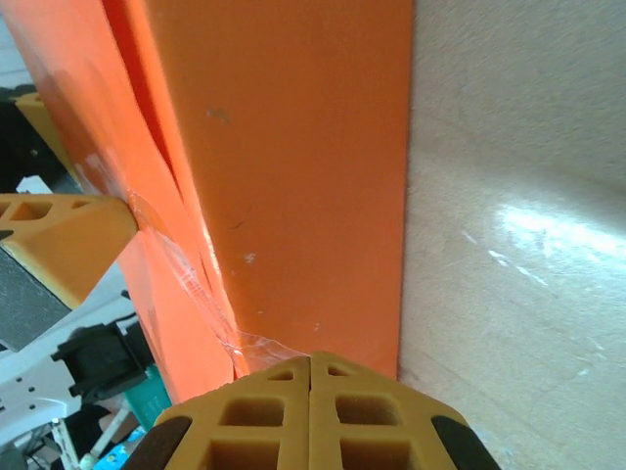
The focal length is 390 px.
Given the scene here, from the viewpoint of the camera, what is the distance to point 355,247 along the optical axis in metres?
0.124

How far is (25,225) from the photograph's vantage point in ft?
0.405

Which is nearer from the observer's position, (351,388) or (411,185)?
(351,388)

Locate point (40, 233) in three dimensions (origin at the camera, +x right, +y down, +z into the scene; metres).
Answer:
(-0.086, 0.000, 0.121)

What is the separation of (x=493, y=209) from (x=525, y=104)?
3.0cm

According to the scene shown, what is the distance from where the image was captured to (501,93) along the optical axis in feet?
0.303

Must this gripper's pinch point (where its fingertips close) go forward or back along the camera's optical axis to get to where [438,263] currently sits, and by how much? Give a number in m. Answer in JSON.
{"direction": "forward", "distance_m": 0.038}

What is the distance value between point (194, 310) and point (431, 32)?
112 mm

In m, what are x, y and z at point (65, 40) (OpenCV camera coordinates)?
(-0.071, -0.055, 0.110)

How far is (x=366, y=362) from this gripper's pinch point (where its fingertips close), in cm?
7.1

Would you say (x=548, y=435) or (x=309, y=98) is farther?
(x=548, y=435)

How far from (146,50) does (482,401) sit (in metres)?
0.156

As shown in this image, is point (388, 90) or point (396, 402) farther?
point (388, 90)

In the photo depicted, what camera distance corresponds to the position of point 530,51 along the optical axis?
0.084 metres

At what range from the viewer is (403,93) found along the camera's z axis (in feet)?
0.361

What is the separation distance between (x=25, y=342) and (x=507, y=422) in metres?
0.183

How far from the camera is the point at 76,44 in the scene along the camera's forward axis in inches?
4.03

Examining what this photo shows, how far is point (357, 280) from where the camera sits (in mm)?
132

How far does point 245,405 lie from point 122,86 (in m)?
0.075

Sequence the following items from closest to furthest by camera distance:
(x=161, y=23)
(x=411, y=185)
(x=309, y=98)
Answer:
1. (x=161, y=23)
2. (x=309, y=98)
3. (x=411, y=185)

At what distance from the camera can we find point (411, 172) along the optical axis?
124 mm

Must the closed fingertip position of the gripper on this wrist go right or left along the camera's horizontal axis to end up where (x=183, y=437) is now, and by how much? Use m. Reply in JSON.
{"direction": "left", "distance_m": 0.020}

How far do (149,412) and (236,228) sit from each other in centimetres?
90.4

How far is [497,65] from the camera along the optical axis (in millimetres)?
91

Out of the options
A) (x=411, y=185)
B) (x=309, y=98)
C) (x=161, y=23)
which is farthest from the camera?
(x=411, y=185)

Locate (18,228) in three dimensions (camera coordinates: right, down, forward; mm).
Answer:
(-93, -1, 122)

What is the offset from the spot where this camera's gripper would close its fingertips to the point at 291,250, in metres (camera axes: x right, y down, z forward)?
(-0.006, -0.029, 0.014)
